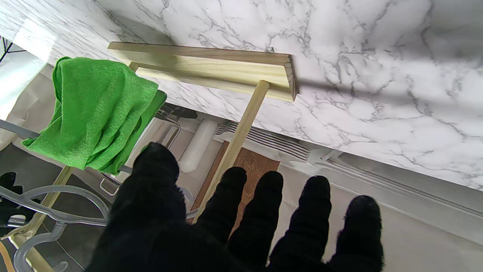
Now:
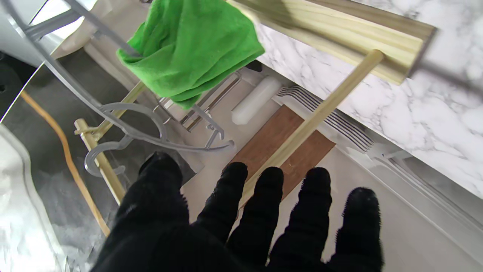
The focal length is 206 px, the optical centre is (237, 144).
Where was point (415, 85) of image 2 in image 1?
[306, 98]
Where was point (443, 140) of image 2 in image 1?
[351, 133]
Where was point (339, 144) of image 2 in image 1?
[283, 161]
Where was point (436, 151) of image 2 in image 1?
[353, 142]
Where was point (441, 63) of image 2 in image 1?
[310, 78]
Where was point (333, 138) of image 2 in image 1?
[276, 157]
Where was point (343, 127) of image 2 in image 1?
[281, 144]
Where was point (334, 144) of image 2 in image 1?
[278, 162]
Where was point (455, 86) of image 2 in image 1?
[329, 91]
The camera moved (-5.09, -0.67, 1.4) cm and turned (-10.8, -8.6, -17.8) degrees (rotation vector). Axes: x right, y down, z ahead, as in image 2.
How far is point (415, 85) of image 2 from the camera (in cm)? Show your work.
In image 1: (306, 98)
Lens distortion: small
With the camera's turn undone = (306, 98) rotated by (10.8, 8.6, 17.8) degrees = (366, 83)
Shift in x = 366 - 415 = -49 px
Pixels from centre = 366 - 237 = 129 px
Depth = (focal length * move right - pixels from centre * move ahead) / shift = (206 * (-5.09) - 129 * 1.4) / (-49) = (-1048.54 - 180.6) / (-49) = -1229.14 / (-49) = 25.1 cm
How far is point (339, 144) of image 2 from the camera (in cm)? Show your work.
In image 1: (283, 161)
Lens distortion: small
With the camera's turn undone = (283, 161) rotated by (10.8, 8.6, 17.8) degrees = (314, 141)
Shift in x = 314 - 339 = -25 px
Pixels from centre = 314 - 237 = 77 px
Depth = (focal length * move right - pixels from centre * move ahead) / shift = (206 * (-5.09) - 77 * 1.4) / (-25) = (-1048.54 - 107.8) / (-25) = -1156.34 / (-25) = 46.3 cm
